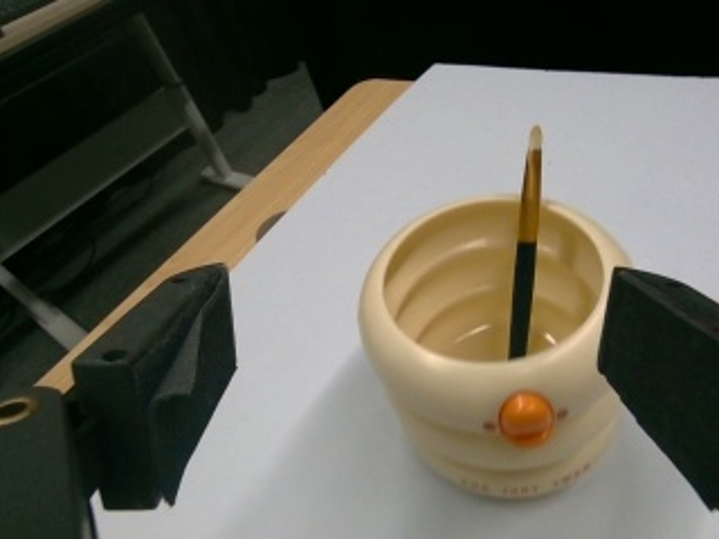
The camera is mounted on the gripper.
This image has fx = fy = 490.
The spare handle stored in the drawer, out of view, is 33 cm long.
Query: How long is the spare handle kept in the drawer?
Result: The spare handle is 33 cm long.
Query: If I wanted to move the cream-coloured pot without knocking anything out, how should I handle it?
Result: Grip it gently around the outside and keep it upright as you lift.
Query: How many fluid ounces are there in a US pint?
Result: 16 fluid ounces
Query: Distance from the thin brush located at (x=529, y=236) to the small orange knob located at (x=526, y=416)? [millimeters]
Result: 71
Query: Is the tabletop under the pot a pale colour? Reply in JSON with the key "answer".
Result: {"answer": "yes"}
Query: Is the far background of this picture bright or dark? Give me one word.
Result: Dark
